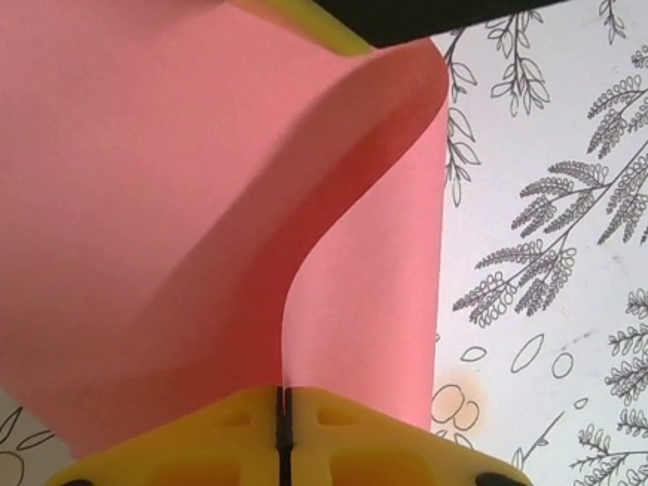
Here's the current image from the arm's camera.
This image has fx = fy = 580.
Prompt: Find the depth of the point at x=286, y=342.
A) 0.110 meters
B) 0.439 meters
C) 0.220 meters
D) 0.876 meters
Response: A)

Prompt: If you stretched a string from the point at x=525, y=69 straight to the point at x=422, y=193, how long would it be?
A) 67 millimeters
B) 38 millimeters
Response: B)

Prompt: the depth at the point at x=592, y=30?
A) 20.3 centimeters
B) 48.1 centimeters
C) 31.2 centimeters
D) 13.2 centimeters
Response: D)

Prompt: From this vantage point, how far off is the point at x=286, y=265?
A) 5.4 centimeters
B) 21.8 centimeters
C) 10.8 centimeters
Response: C)

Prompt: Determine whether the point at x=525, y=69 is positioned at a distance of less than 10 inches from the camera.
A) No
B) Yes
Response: B)

